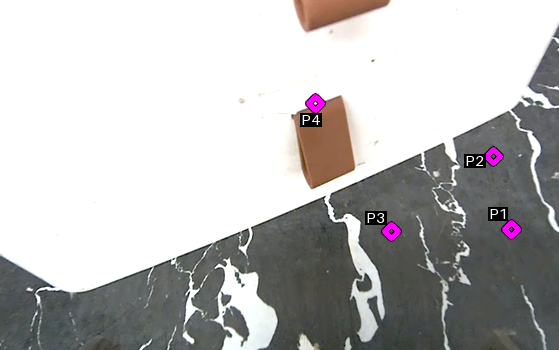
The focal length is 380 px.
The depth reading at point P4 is 141 millimetres.
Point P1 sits 171 millimetres from the camera.
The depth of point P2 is 190 millimetres.
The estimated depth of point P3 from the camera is 178 millimetres.
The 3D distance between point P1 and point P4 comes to 108 millimetres.
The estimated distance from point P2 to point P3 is 68 millimetres.
